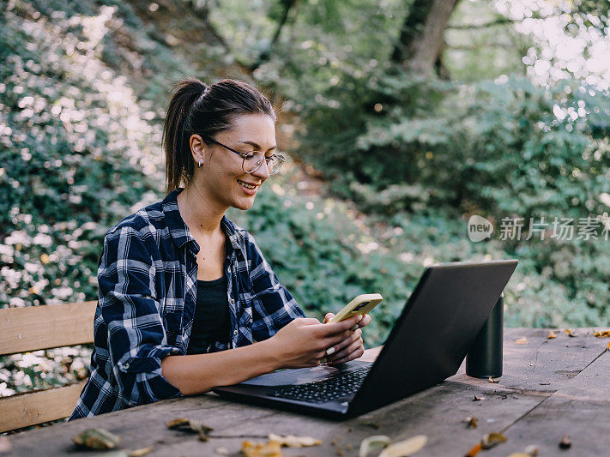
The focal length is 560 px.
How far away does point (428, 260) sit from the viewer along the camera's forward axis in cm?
517

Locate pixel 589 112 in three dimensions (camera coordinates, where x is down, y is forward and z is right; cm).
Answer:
(-104, 498, 257)

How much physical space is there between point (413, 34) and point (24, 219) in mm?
5177

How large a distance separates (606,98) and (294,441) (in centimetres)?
500

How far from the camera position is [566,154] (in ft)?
16.7

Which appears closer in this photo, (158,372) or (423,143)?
(158,372)

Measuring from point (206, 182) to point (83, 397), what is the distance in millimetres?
739

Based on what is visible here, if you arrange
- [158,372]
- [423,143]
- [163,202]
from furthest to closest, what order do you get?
1. [423,143]
2. [163,202]
3. [158,372]

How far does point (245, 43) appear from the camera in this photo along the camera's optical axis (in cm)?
790

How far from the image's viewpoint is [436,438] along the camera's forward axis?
1000 mm

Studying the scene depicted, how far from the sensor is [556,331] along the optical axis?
2.24 metres

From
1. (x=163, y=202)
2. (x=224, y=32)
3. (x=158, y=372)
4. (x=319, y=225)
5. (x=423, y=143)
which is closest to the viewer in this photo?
(x=158, y=372)

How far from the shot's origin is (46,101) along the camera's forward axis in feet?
13.4

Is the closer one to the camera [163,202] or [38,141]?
[163,202]

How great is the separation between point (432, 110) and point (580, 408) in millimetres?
5734

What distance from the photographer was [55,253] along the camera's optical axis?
337 centimetres

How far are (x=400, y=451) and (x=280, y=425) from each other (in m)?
0.27

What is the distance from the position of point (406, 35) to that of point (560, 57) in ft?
6.93

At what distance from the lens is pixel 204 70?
708 centimetres

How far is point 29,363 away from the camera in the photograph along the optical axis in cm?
279

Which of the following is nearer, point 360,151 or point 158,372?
point 158,372

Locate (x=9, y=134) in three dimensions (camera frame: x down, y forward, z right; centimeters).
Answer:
(-61, 367, -192)

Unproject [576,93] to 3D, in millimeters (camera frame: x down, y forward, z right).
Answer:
(-1226, 5035, 2476)
